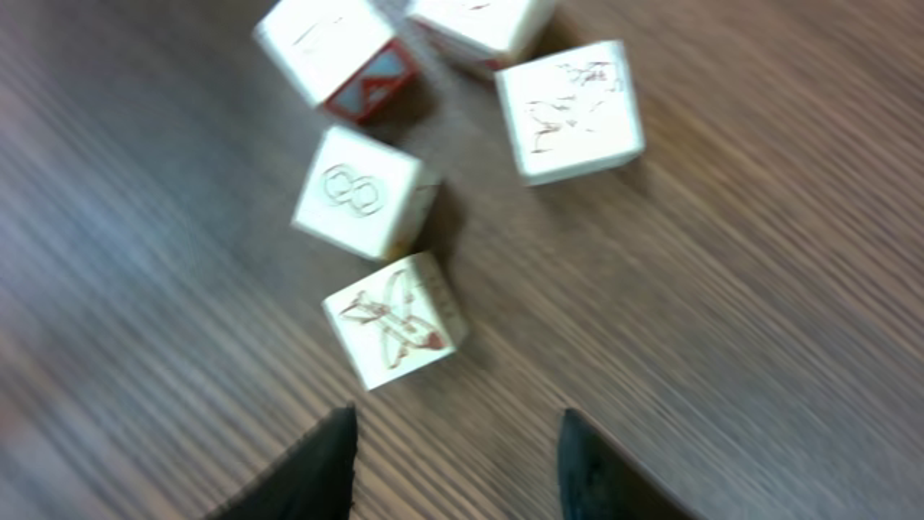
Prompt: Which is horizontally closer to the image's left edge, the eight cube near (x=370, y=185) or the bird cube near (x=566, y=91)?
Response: the eight cube

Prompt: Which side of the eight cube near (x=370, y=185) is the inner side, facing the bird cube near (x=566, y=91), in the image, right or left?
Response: right

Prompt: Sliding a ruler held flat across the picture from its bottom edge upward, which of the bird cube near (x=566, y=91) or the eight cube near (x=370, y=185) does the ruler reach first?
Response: the eight cube

